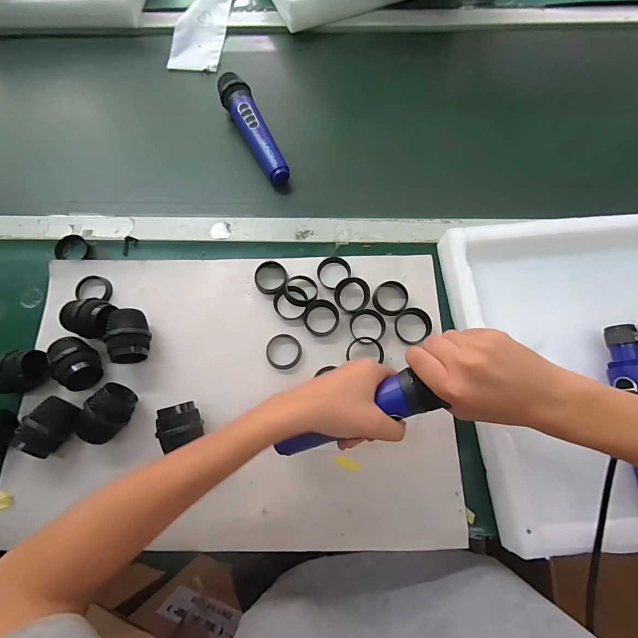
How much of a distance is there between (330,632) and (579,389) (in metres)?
0.320

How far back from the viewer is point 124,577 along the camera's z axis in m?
0.863

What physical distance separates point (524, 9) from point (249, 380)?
806mm

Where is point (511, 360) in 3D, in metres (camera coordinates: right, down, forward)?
(0.148, 0.032, 0.266)

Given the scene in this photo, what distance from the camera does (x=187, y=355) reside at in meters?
0.427

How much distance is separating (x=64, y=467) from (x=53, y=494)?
28 mm

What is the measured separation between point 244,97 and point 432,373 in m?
0.506

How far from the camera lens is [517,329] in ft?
1.317

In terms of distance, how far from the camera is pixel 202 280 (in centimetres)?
45.7

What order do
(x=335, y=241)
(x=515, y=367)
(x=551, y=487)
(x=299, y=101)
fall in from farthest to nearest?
(x=299, y=101), (x=335, y=241), (x=551, y=487), (x=515, y=367)

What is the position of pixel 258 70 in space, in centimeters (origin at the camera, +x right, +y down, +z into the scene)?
(-10.6, -43.9, 61.0)

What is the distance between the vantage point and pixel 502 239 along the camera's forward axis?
16.74 inches

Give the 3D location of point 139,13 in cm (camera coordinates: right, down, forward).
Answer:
(-32.3, -54.9, 62.3)

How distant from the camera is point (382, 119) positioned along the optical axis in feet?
1.973

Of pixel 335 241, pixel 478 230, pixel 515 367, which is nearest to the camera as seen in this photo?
pixel 515 367

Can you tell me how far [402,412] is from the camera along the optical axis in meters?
0.314

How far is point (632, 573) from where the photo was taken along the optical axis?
461 millimetres

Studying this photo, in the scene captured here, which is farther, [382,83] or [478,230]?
[382,83]

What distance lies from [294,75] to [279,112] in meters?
0.087

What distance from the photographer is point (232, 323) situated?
439 millimetres

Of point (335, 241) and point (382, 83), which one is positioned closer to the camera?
point (335, 241)

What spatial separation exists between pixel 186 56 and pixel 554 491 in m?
0.836
